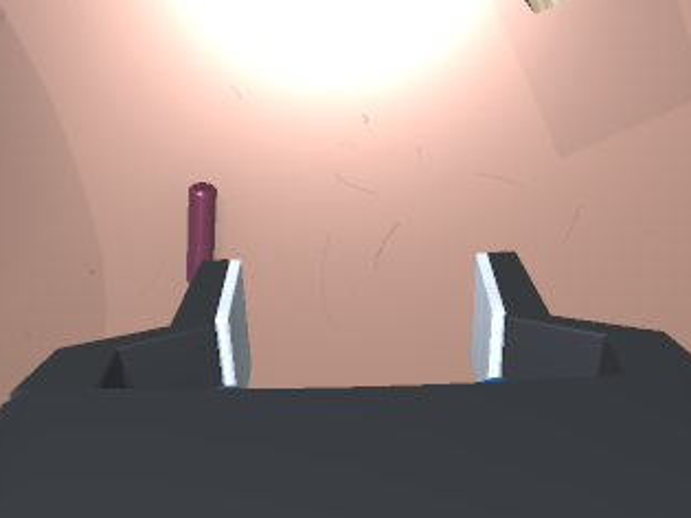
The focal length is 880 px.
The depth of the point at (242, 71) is 222 millimeters.
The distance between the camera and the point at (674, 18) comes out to 211 millimeters.
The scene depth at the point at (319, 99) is 226 millimeters.
